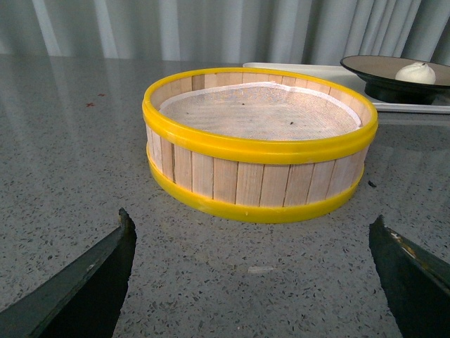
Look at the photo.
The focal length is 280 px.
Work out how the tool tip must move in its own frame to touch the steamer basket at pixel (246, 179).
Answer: right 6 millimeters, down 33 millimeters and forward 90 millimeters
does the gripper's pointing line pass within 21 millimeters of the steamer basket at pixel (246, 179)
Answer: no
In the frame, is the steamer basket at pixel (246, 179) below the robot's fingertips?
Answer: no
